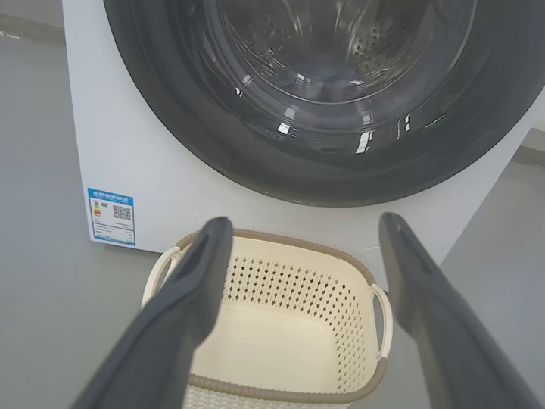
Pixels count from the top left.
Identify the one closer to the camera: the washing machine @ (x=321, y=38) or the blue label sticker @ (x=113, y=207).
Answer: The washing machine.
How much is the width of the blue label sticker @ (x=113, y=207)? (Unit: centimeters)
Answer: 6.7cm.
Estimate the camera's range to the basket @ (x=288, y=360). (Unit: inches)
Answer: 20.8in.
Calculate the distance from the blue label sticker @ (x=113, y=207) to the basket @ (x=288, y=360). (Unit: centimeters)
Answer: 33.4cm.
